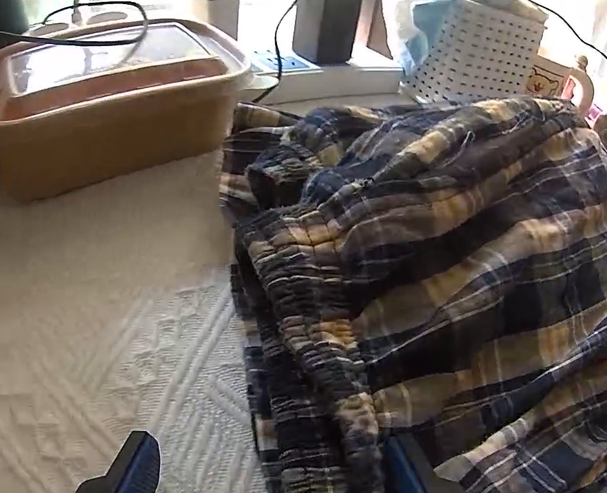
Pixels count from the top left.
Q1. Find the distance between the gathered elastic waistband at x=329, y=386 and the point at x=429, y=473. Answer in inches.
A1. Roughly 1.4 inches.

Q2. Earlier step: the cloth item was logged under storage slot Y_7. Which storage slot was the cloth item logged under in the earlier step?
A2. It was logged under storage slot Y_7.

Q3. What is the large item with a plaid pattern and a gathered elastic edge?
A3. A plaid garment

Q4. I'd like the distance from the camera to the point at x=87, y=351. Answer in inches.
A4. Around 5.8 inches.

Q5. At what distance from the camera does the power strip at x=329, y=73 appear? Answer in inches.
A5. It's roughly 13.1 inches from the lens.

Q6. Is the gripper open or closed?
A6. The gripper is open.

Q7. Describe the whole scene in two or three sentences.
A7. A dark blue, tan and white plaid garment lies bunched up on a surface covered with a white textured cloth. Behind it are a tan container with a clear lid, a white power strip with cables and a white perforated basket. The two tips of a gripper show at the bottom edge, and bright light comes from the back.

